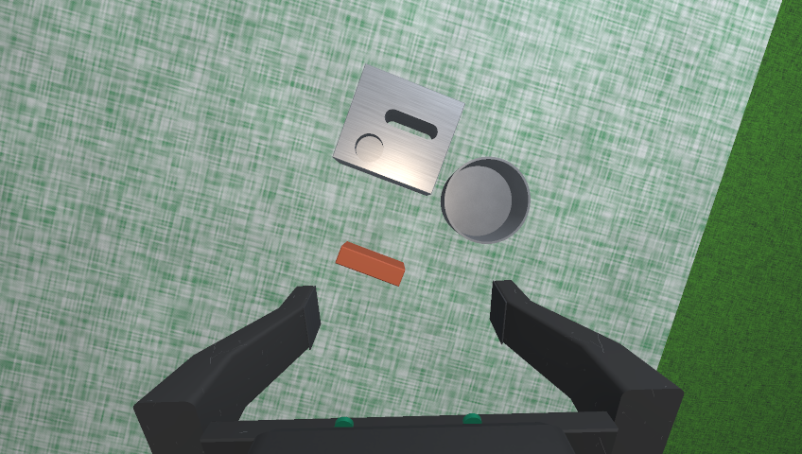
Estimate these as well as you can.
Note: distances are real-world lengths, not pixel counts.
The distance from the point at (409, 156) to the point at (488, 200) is 8.6 centimeters.
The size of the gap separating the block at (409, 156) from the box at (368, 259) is 6.2 centimeters.
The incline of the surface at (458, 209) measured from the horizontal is 0°.
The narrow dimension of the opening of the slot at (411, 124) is 1.2 centimeters.
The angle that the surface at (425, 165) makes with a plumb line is 90°.
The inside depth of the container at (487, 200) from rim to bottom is 2.8 centimeters.
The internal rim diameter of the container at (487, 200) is 6.6 centimeters.
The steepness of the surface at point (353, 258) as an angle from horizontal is 0°.
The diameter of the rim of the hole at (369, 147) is 2.2 centimeters.
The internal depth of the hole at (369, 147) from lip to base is 0.9 centimeters.
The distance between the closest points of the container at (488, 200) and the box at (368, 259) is 5.1 centimeters.
